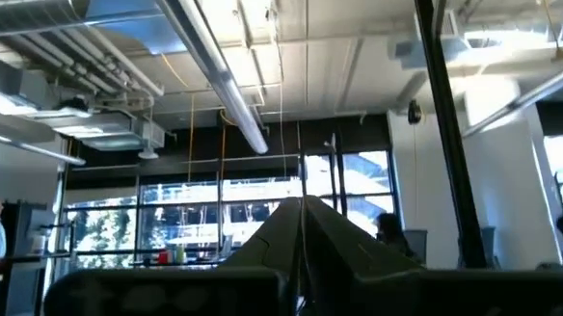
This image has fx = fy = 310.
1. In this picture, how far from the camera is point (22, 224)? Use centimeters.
approx. 365.8 cm
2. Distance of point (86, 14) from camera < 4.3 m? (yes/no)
yes
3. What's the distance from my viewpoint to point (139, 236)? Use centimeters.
approx. 435.5 cm
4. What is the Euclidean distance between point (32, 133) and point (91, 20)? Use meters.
approx. 2.810 m
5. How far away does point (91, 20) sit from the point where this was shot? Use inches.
approx. 80.2 in
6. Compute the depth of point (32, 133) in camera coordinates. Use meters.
approx. 3.950 m
